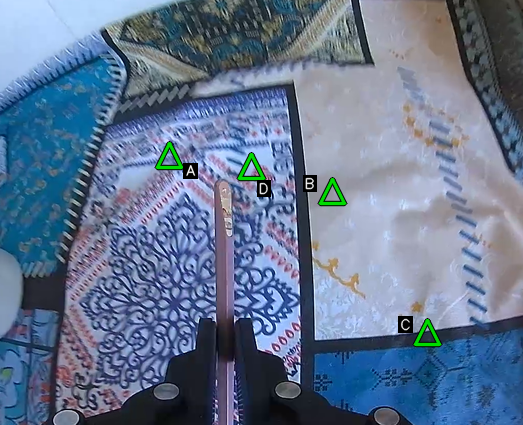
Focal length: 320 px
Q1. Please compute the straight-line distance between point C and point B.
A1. 4.0 inches

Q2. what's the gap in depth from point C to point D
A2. 2.7 inches

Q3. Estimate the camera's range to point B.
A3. 7.7 inches

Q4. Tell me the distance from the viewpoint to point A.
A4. 9.4 inches

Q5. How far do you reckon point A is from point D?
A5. 2.7 inches

